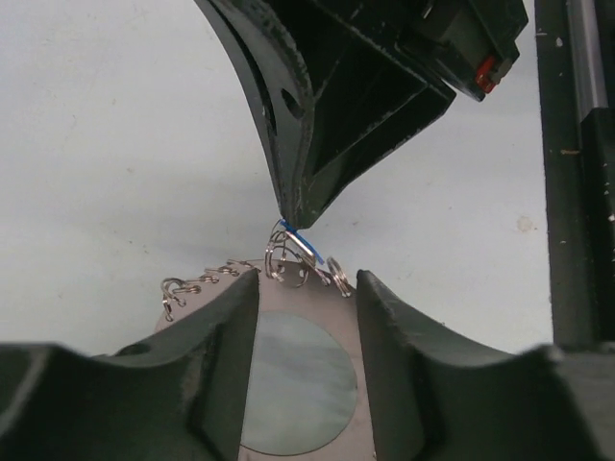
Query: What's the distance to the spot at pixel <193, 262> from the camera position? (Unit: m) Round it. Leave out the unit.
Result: 0.27
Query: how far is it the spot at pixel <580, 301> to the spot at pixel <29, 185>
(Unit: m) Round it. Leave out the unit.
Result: 0.43
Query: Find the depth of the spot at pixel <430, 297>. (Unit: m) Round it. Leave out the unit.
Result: 0.25
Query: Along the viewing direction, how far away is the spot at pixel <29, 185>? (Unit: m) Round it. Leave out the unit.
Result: 0.31
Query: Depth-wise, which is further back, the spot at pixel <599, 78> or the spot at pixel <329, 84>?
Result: spot at pixel <599, 78>
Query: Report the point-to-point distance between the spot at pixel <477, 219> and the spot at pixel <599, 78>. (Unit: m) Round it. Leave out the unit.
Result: 0.18
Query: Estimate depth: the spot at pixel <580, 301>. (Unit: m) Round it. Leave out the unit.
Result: 0.25
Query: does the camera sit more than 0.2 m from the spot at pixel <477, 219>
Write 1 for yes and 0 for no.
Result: 1
